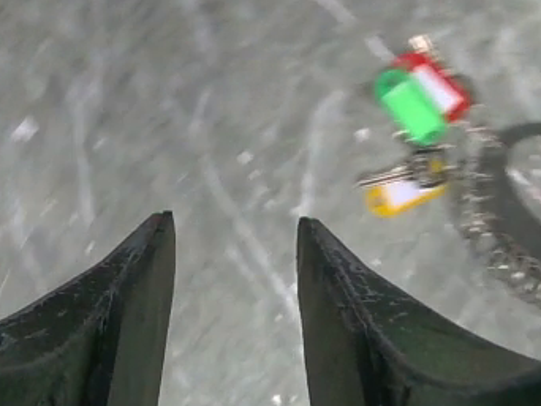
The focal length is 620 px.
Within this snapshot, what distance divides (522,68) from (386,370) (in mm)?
332

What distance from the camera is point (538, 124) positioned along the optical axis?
0.361 metres

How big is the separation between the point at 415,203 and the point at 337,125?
64 millimetres

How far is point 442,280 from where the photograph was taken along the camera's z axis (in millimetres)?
370

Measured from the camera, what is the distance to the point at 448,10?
0.357 metres

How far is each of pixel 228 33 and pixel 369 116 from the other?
96 millimetres

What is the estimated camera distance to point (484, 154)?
363mm

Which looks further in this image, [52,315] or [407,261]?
[407,261]

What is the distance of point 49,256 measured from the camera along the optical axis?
37.5 cm

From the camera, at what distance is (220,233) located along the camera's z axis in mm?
371

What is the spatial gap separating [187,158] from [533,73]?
0.681ft

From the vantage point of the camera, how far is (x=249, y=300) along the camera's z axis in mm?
373

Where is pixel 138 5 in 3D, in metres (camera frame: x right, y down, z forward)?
(-0.080, -0.119, 0.362)

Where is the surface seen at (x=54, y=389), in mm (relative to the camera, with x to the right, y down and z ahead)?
(-23, 20, 66)

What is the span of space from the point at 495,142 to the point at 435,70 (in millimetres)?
55

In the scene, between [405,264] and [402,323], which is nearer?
[402,323]

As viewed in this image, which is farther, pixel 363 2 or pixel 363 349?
pixel 363 2

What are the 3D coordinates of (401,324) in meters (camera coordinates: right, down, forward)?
(0.017, 0.016, 0.086)

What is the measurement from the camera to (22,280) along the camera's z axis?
37.6cm

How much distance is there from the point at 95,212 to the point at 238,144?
0.096m

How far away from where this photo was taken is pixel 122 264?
0.109m
